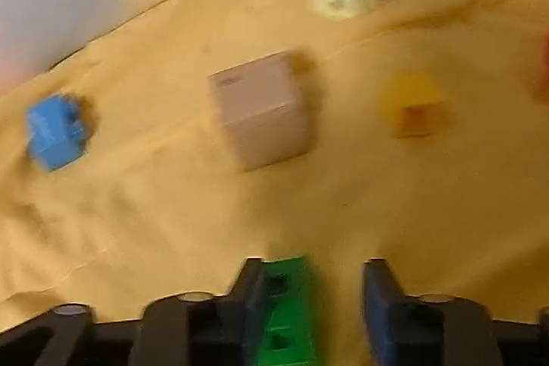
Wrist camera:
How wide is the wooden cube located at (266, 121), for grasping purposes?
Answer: Just about 3.0 cm.
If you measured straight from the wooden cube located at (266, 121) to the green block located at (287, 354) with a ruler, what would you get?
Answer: Roughly 8.4 cm in a straight line.
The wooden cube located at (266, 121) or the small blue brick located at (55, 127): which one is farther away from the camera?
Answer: I think the small blue brick.
